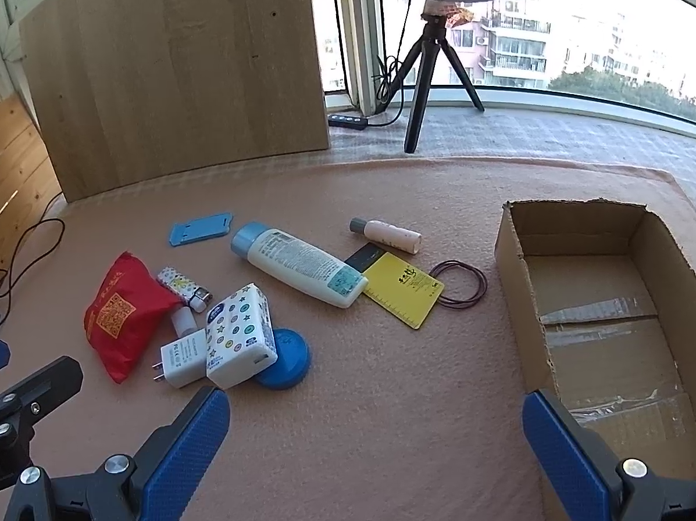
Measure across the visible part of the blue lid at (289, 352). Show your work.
Real size ≈ 4.9 cm
Edge pixels: (275, 390), (298, 332)
Size in pixels = √((298 - 275)² + (390 - 332)²) = 62 px
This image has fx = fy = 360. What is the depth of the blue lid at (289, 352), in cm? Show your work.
Depth = focal length · real size / size in pixels = 360 · 4.9 / 62 = 28.5 cm
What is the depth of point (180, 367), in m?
0.253
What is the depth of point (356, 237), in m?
0.358
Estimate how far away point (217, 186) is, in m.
0.449
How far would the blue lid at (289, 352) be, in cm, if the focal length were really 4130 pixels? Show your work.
Depth = focal length · real size / size in pixels = 4130 · 4.9 / 62 = 326.4 cm
